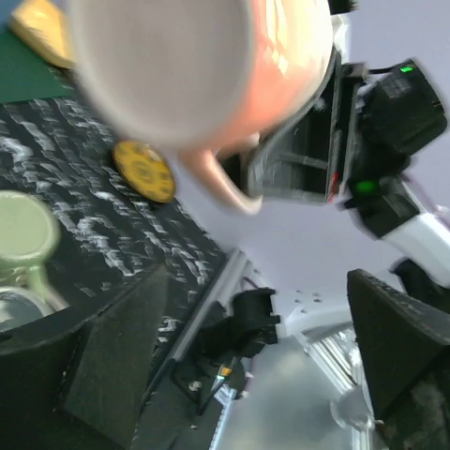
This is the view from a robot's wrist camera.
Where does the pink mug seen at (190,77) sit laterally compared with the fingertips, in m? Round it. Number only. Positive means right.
-0.02
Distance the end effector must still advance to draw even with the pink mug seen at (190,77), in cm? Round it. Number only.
3
